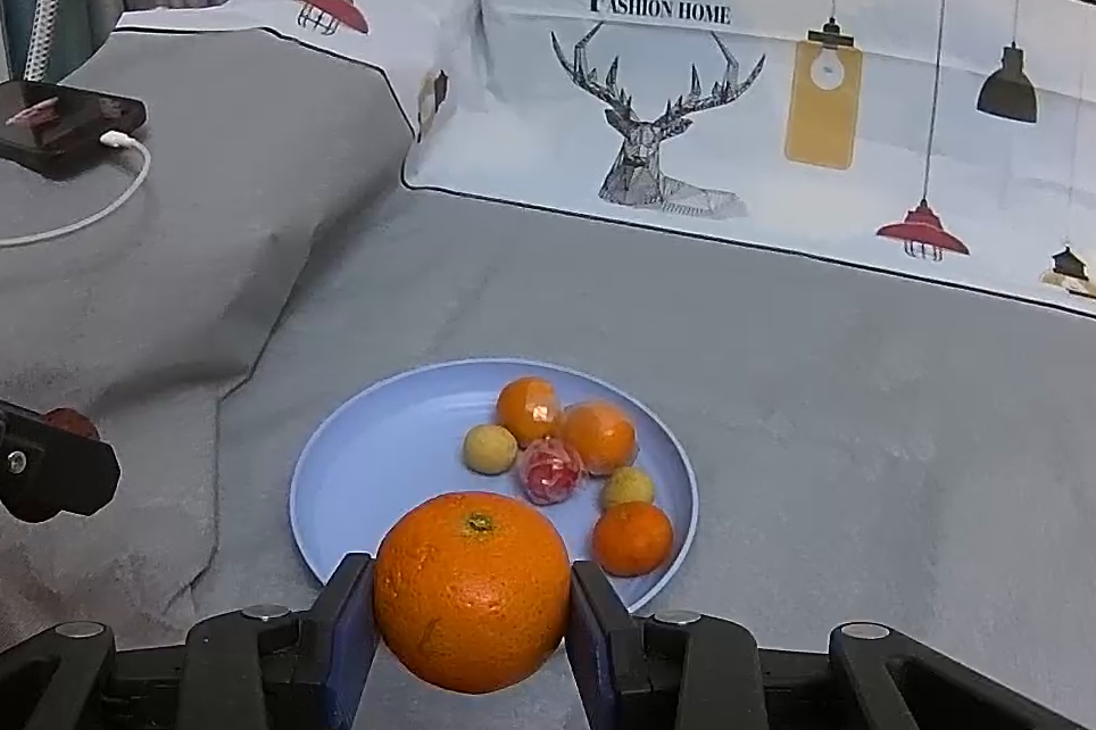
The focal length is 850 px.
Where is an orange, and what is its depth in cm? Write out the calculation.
Position in the image: (471, 579)
Edge pixels: (471, 492), (471, 693)
Size in the image = 693 - 492 = 201 px
Real size ≈ 3.3 cm
Distance = focal length · real size / size in the image = 850 · 3.3 / 201 = 14.0 cm
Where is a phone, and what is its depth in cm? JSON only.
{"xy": [48, 127], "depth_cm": 44.7}
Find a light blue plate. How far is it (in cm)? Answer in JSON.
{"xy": [389, 450], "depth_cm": 46.1}
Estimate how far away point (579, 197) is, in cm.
70.1
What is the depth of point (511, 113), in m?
0.78
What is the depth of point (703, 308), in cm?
57.3
